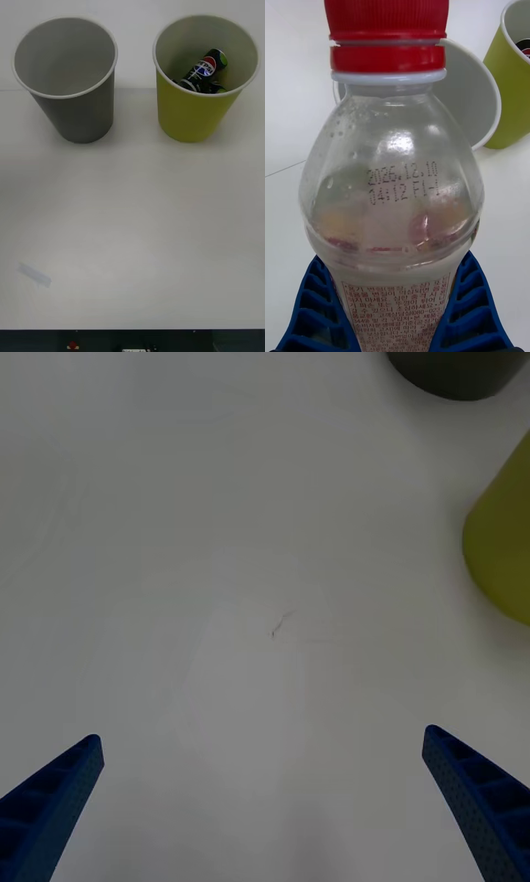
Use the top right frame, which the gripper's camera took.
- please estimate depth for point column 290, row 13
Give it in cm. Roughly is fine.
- Approximately 59 cm
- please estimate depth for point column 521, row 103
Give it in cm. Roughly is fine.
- Approximately 37 cm
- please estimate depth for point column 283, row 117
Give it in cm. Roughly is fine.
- Approximately 47 cm
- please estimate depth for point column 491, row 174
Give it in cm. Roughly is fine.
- Approximately 49 cm
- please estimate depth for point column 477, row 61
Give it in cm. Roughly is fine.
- Approximately 30 cm
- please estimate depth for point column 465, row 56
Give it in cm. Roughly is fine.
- Approximately 31 cm
